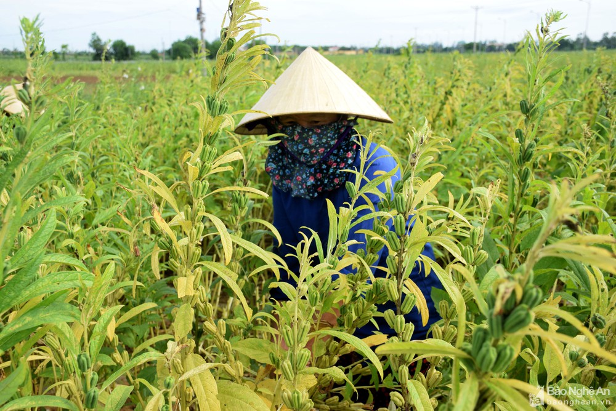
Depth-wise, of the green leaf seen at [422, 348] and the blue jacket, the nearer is the green leaf.
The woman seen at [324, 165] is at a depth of 162 cm.
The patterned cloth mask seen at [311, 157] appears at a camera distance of 163 cm.
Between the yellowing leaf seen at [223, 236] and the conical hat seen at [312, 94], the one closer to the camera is the yellowing leaf.
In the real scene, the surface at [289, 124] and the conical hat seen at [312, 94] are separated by 16 cm, point to point.
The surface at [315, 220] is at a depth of 170 cm.
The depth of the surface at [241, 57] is 102 cm.
